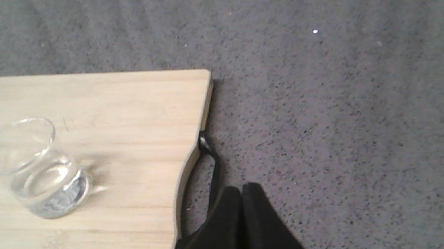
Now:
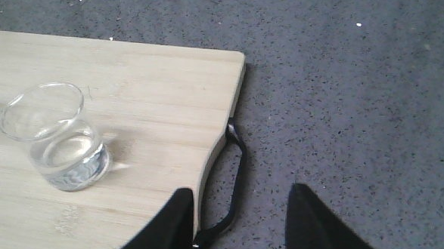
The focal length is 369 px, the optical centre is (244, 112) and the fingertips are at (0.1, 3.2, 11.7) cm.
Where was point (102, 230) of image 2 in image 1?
out of view
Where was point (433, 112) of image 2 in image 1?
[389, 103]
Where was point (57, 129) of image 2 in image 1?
[32, 161]
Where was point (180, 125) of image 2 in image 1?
[154, 144]
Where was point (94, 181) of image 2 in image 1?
[75, 206]
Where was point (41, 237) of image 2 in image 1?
out of view
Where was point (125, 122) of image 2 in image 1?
[101, 148]
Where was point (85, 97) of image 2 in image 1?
[60, 129]
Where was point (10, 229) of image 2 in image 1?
out of view
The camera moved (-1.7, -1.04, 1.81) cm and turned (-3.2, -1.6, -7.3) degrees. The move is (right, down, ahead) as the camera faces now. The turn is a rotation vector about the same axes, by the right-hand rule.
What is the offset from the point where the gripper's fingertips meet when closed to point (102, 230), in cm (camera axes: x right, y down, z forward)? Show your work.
Match in image 1: out of view, so can't triangulate
Depth ~ 23.3 cm
Right of the camera = (x - centre x) * depth / focal length = (102 - 244) * 23.3 / 369 = -9.0 cm
Down from the camera = (y - centre y) * depth / focal length = (230 - 112) * 23.3 / 369 = 7.5 cm
From the fingertips = (right, down, depth) - fingertips = (-9.0, 7.5, 23.3) - (0.1, 3.2, 11.7) = (-9.1, 4.3, 11.6) cm
If I closed now, would that point be between the fingertips? no
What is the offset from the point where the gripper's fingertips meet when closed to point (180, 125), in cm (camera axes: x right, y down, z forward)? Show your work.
Match in image 1: (154, 144)
Lens distortion: small
With the camera's turn undone = (154, 144) rotated by (3.2, 1.6, 7.3) degrees = (163, 112)
Shift in x = 163 - 180 = -17 px
Pixels from centre = 163 - 244 = -81 px
Depth = (focal length * move right - pixels from centre * move ahead) / shift = (369 * (-1.7) - (-81) * 1.81) / (-17) = (-627.3 - (-146.61)) / (-17) = -480.69 / (-17) = 28.3 cm
Right of the camera = (x - centre x) * depth / focal length = (180 - 244) * 28.3 / 369 = -4.9 cm
Down from the camera = (y - centre y) * depth / focal length = (125 - 112) * 28.3 / 369 = 1.0 cm
From the fingertips = (right, down, depth) - fingertips = (-4.9, 1.0, 28.3) - (0.1, 3.2, 11.7) = (-5.0, -2.2, 16.6) cm
If I closed now, would that point be between the fingertips? no
